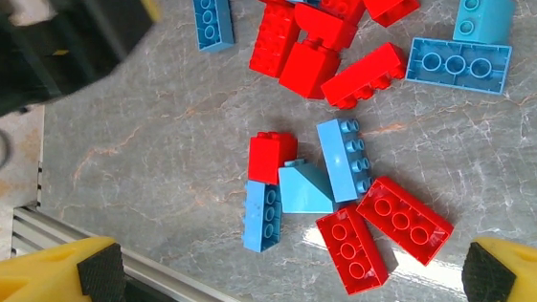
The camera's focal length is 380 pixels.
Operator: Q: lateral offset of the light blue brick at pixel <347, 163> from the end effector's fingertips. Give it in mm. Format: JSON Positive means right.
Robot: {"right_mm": 43}
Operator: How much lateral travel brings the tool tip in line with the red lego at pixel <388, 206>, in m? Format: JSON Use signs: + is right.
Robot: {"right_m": 0.075}
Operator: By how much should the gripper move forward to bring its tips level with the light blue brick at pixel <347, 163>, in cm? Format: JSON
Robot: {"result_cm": 17.4}
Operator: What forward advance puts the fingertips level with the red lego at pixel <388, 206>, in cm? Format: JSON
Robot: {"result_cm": 16.0}
